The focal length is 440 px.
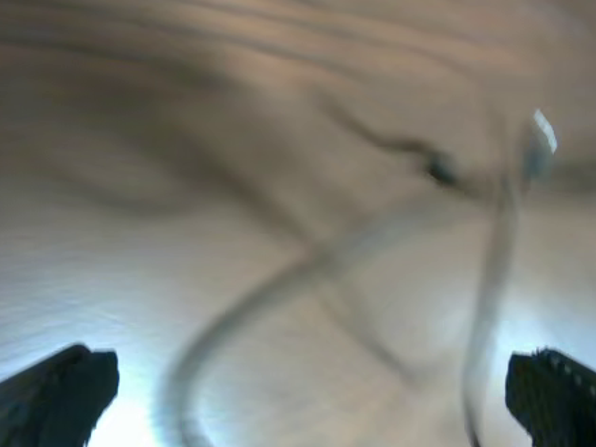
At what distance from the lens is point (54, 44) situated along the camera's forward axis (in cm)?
16.2

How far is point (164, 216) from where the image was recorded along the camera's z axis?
0.184 m

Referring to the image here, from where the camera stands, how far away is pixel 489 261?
320 millimetres

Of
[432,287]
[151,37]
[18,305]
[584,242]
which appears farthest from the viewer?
[584,242]

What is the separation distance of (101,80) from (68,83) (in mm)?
11

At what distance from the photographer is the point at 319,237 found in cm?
23.0

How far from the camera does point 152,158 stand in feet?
0.595

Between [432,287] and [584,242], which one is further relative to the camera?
[584,242]

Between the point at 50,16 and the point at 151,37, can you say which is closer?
the point at 50,16

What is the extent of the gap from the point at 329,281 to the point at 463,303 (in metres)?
0.121

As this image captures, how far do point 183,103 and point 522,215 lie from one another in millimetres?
282

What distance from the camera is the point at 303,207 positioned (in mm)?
224

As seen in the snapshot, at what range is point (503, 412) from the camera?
12.90 inches

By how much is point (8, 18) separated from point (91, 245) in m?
0.083

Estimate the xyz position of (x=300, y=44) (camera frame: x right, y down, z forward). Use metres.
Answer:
(0.002, -0.092, 0.224)

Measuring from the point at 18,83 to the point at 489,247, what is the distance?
29.7 centimetres

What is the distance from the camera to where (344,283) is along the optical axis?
0.783ft

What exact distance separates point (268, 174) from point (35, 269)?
10.3 centimetres

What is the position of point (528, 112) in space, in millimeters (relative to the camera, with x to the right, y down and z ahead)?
(191, -92, 355)

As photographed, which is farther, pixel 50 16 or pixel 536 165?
pixel 536 165

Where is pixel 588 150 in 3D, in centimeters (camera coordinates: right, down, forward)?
(28.8, -7.3, 42.2)

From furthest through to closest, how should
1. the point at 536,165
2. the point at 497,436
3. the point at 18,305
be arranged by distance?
the point at 536,165, the point at 497,436, the point at 18,305

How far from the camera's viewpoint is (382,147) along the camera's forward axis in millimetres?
257
